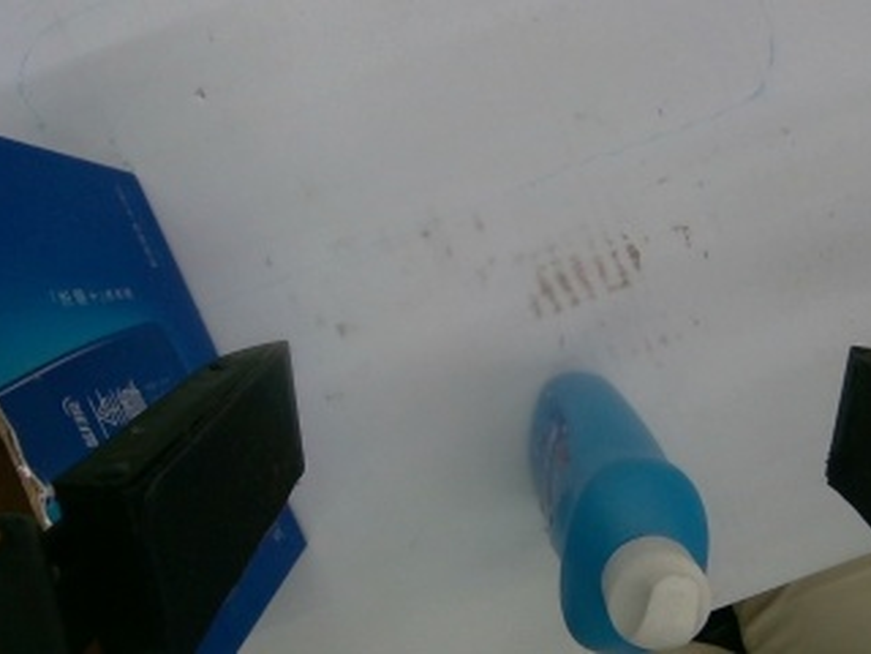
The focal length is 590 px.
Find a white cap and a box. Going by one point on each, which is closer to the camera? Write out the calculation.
White cap: at (657, 592), depth ≈ 17.2 cm
Box: at (69, 336), depth ≈ 23.2 cm
Comparison: 17.2 < 23.2
Closer to the camera: white cap
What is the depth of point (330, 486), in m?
0.363
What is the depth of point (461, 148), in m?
0.342
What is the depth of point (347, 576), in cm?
37.1
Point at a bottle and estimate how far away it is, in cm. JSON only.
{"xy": [621, 505], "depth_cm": 20.0}
